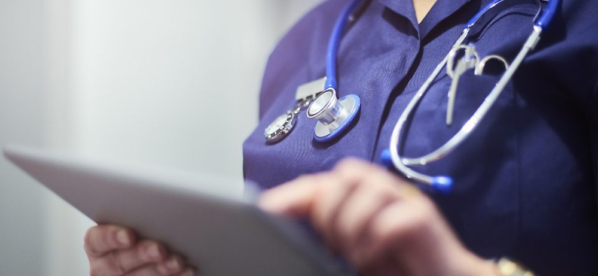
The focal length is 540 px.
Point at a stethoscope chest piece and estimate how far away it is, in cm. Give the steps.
Location: (332, 114)
Edge pixels: (313, 138), (351, 94)
Apparent size = √((351 − 313)² + (138 − 94)²) = 58 px
Actual size ≈ 4.3 cm
Depth = focal length × actual size / apparent size = 540 × 4.3 / 58 = 40.0 cm
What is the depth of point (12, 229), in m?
0.570
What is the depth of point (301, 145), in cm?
42.6
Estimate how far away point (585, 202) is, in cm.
33.4
